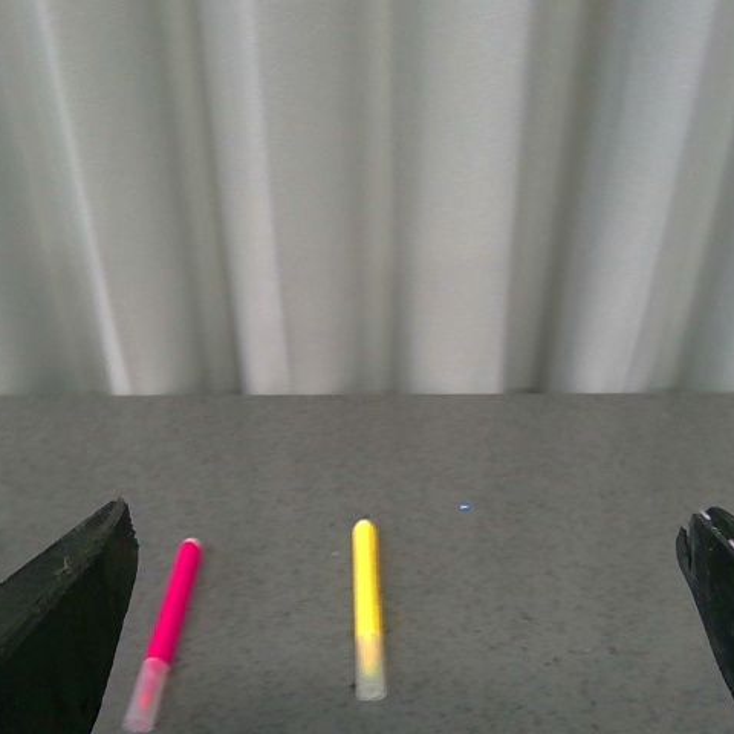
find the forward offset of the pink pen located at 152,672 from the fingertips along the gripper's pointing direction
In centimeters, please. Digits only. 15.0
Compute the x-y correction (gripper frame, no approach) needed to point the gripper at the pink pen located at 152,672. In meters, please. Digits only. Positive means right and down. [-0.124, 0.251]
